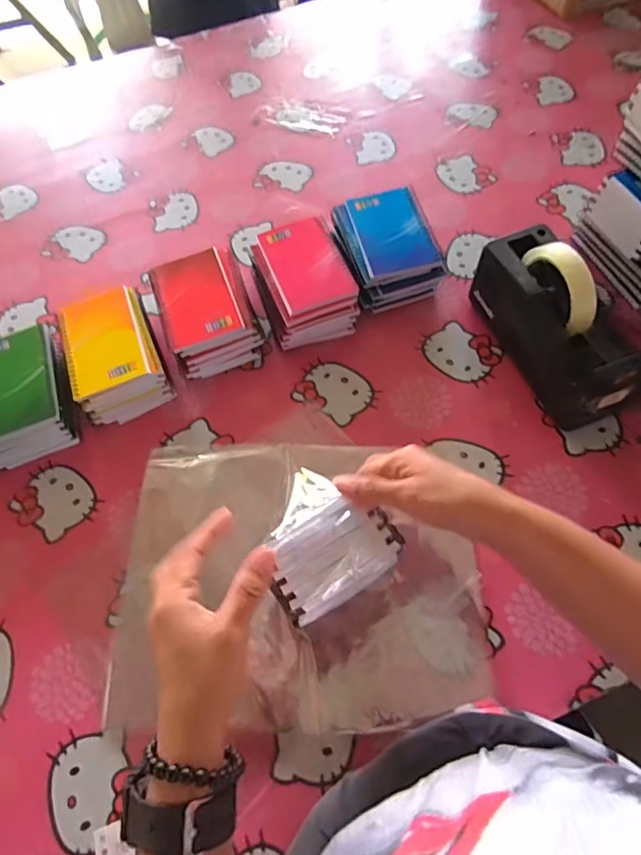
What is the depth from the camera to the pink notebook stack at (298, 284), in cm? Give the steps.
Opposite edges: (286, 224), (325, 341)
True span across the line of sight ≈ 15.0 cm
Apparent span = √((325 − 286)² + (341 − 224)²) = 123 px
Focal length ≈ 510 px
Distance = focal length × true span / apparent span = 510 × 15.0 / 123 = 62.2 cm
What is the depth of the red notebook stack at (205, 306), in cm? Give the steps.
Opposite edges: (186, 256), (227, 372)
True span across the line of sight ≈ 14.6 cm
Apparent span = √((227 − 186)² + (372 − 256)²) = 123 px
Distance = focal length × true span / apparent span = 510 × 14.6 / 123 = 60.5 cm
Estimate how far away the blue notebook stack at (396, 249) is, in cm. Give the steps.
Opposite edges: (368, 195), (409, 302)
True span across the line of sight ≈ 14.3 cm
Apparent span = √((409 − 368)² + (302 − 195)²) = 115 px
Distance = focal length × true span / apparent span = 510 × 14.3 / 115 = 63.4 cm
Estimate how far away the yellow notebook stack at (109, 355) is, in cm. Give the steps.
Opposite edges: (85, 298), (131, 421)
True span across the line of sight ≈ 15.1 cm
Apparent span = √((131 − 85)² + (421 − 298)²) = 131 px
Distance = focal length × true span / apparent span = 510 × 15.1 / 131 = 58.8 cm
